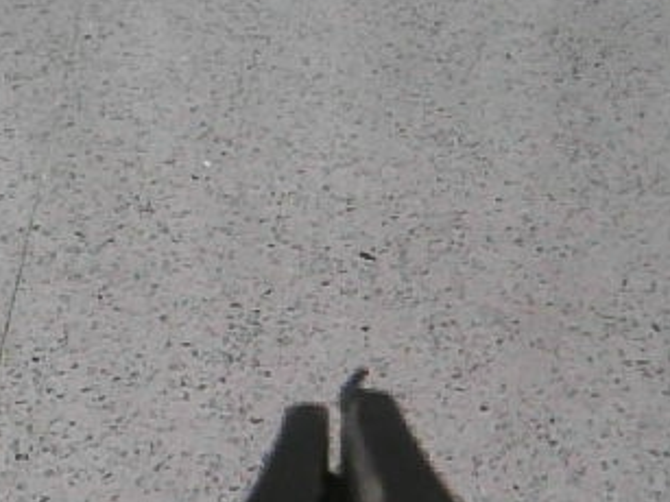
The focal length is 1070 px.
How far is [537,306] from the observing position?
1.194 ft

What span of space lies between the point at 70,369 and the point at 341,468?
263mm

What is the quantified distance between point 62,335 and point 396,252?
11.8 centimetres

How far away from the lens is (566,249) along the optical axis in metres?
0.382

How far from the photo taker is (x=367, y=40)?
474 millimetres

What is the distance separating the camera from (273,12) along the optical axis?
49.2 cm

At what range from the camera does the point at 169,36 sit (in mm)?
479

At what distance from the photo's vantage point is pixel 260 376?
1.132 ft

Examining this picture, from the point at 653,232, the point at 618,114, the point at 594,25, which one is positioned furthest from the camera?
the point at 594,25

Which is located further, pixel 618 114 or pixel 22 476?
pixel 618 114

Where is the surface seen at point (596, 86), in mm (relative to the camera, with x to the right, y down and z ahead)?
(110, -69, 449)

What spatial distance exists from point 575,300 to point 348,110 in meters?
0.129

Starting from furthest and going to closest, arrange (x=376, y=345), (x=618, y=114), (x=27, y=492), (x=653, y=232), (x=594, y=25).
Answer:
(x=594, y=25)
(x=618, y=114)
(x=653, y=232)
(x=376, y=345)
(x=27, y=492)

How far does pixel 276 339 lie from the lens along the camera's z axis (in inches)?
14.00

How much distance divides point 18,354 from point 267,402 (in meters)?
0.084

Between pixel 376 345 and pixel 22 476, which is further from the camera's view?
pixel 376 345

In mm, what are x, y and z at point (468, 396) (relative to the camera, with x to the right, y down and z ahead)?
(41, 45, 339)

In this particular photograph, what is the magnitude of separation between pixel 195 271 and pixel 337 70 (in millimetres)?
128

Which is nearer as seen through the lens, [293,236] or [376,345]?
[376,345]

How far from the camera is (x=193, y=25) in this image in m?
0.485

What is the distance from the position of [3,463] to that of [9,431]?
11 mm

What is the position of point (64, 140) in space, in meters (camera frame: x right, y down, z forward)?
(-0.109, -0.044, 0.429)

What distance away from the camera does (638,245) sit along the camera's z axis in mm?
383
